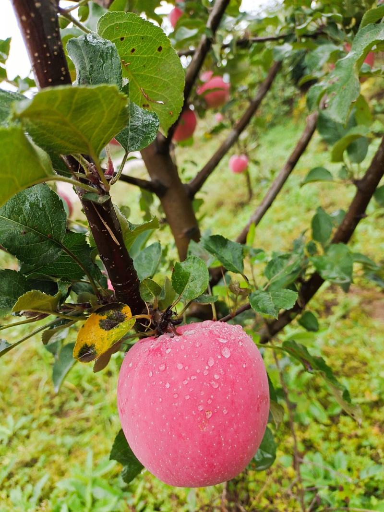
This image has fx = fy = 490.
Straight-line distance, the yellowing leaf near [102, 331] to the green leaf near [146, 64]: 0.14m.
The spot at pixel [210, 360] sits 0.25m from the camera.
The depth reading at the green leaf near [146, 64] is 0.24m.
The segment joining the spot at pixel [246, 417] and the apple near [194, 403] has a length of 0.03m.
